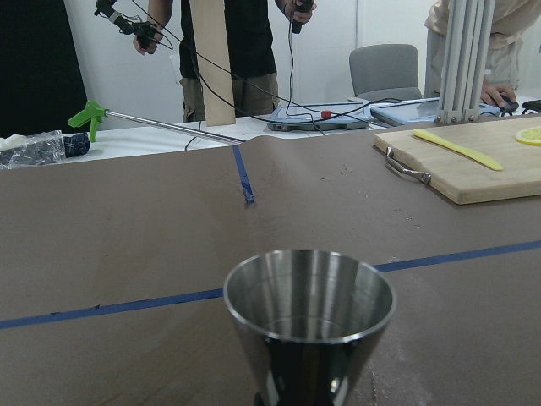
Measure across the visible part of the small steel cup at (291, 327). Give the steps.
Actual size ≈ 6.4 cm
Opposite edges: (235, 327), (385, 327)
Size in pixels = 385 - 235 = 150 px
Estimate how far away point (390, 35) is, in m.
2.53
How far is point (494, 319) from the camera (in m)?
0.26
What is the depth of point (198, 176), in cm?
54.4
